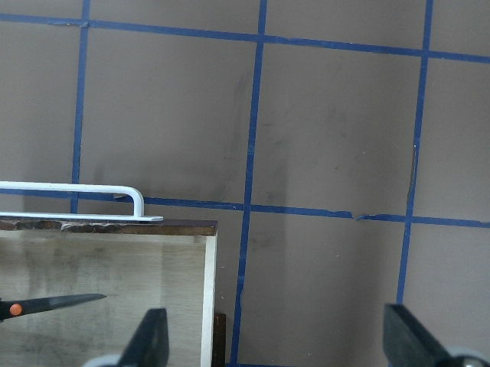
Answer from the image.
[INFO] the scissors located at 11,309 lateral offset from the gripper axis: left by 0.219m
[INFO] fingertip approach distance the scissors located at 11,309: 0.144m
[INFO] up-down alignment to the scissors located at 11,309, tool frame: down by 0.065m
